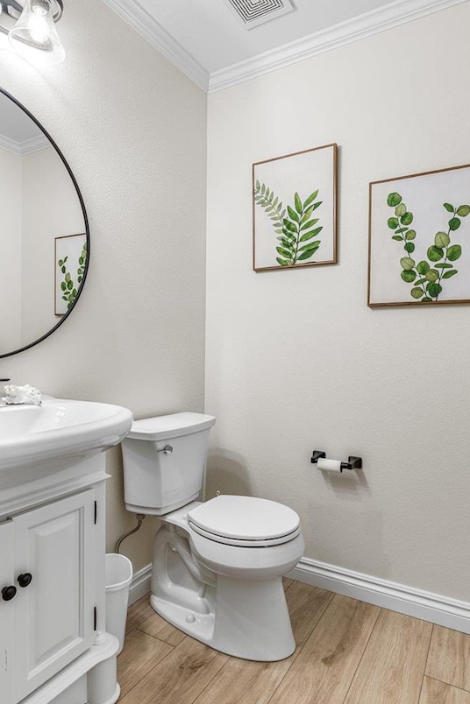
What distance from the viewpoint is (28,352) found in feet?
5.13

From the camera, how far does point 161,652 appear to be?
1.66 metres

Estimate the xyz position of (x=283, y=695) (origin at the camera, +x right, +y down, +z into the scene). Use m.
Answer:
(0.15, 1.08, 1.45)

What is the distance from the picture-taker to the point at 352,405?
202 centimetres

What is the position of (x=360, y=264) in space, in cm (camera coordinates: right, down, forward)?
(54, -38, 199)

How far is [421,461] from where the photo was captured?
1.87m

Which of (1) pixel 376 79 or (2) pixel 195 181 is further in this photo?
(2) pixel 195 181

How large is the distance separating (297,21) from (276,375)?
1542mm

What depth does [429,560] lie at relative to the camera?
1.86m

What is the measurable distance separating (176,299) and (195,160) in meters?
0.72

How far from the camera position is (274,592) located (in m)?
1.63

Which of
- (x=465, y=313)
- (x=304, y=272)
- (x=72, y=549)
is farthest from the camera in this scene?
(x=304, y=272)

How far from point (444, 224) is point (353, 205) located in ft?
1.29

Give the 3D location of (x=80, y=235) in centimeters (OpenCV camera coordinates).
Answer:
(-57, -43, 172)

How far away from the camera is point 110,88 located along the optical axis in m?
1.84

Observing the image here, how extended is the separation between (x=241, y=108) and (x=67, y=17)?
0.89 metres

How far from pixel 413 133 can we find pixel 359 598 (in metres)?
1.97

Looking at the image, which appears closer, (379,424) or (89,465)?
(89,465)

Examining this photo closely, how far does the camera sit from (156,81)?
2061 millimetres

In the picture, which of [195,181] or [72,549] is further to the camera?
[195,181]

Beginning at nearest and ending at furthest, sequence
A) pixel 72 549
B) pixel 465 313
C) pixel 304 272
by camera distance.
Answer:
pixel 72 549, pixel 465 313, pixel 304 272

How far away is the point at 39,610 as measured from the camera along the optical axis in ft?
3.96

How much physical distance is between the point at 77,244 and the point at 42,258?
151 millimetres
